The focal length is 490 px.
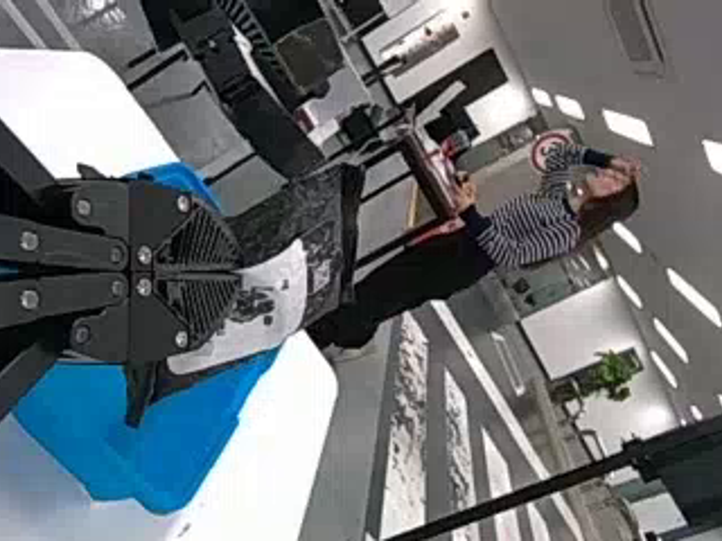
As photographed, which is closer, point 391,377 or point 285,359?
point 285,359

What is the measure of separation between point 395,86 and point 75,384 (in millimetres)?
6741

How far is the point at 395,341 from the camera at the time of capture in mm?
3611

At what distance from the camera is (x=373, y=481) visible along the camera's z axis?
2.329 metres

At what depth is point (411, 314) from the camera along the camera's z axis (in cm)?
432.1

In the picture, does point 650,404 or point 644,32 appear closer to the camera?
point 644,32

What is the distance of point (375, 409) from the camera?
2.723 m

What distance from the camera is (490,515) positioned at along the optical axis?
5.514 feet

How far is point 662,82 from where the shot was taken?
3.505m

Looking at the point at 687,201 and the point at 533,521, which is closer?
the point at 687,201

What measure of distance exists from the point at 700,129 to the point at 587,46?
1538mm

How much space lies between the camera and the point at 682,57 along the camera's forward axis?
3.127m

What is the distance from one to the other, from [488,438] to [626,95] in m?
3.376

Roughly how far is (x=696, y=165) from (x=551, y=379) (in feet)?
13.630

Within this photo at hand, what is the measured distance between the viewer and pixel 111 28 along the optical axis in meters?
2.321

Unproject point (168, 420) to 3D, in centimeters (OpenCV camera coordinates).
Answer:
(-17.3, 13.5, 45.3)

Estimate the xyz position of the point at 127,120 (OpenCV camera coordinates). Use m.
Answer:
(-0.298, -0.192, 0.644)
